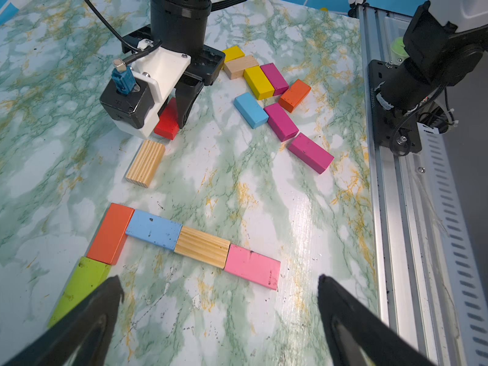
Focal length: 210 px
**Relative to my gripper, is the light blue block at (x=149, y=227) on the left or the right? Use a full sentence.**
Relative to my fingers, the light blue block at (x=149, y=227) is on my left.

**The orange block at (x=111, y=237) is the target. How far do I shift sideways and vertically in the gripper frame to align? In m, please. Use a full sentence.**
To center the orange block at (x=111, y=237) on the tool axis, the gripper moves 0.117 m to the left and 0.078 m down.

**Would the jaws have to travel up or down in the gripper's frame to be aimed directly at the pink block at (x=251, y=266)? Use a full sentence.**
In the gripper's own frame, the vertical direction toward the pink block at (x=251, y=266) is down.

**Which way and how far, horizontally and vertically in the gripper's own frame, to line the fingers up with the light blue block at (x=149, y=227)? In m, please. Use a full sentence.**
Aligning the claw with the light blue block at (x=149, y=227) in the gripper's own frame takes 0.076 m to the left and 0.075 m down.

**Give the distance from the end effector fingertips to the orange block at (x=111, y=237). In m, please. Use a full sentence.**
Measured at the fingertips, my distance to the orange block at (x=111, y=237) is 0.181 m.

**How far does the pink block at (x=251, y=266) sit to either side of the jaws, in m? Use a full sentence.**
Seen from the wrist camera, the pink block at (x=251, y=266) is offset from the fingertips by 0.041 m to the right.

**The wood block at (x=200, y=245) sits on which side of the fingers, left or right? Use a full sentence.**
Aligning the TCP with the wood block at (x=200, y=245) requires a shift to the left.

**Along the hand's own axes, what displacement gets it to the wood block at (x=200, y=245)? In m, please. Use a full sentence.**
The fingertips will meet the wood block at (x=200, y=245) after a gripper-frame move of 0.016 m to the left, 0.090 m down and 0.112 m forward.

